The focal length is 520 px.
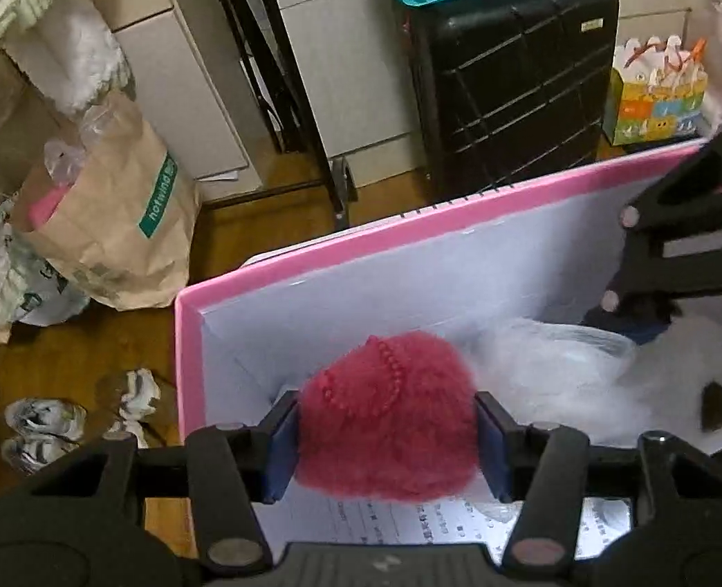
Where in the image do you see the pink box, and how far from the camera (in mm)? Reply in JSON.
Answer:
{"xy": [212, 305], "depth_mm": 173}

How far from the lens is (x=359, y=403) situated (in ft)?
0.447

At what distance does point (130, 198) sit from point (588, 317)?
826 millimetres

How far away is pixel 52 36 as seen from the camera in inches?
27.35

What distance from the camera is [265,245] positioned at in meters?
1.174

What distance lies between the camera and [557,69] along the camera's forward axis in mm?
742

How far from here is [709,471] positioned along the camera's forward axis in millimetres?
76

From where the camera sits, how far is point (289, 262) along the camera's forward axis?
0.549ft

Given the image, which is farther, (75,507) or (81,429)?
(81,429)

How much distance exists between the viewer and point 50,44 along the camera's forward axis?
70.5 cm

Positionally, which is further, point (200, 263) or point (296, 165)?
point (296, 165)

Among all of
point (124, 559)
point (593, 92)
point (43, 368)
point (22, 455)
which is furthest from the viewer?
point (43, 368)

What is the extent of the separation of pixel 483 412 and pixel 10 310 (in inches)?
28.38

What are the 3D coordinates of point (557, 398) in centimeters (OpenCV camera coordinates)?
(6.1, 3.3, 15.0)

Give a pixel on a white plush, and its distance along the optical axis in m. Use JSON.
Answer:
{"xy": [716, 367], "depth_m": 0.146}

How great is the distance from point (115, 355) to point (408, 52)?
0.885 meters

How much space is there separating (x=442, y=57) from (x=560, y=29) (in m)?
0.198

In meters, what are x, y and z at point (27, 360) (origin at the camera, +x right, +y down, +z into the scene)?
(-0.863, 0.176, 1.126)

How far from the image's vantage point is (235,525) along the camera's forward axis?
0.069m

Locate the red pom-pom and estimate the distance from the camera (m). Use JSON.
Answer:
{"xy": [386, 420], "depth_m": 0.134}
